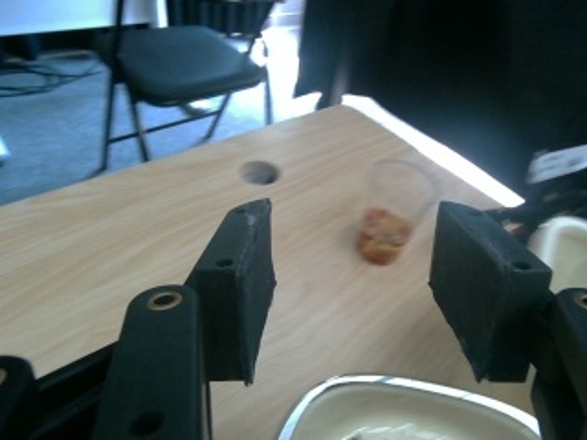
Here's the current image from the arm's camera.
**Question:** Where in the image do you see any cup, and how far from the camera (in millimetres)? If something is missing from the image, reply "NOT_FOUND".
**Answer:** (386, 228), 385 millimetres

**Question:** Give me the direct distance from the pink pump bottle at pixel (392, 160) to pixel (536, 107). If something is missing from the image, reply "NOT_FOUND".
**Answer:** NOT_FOUND

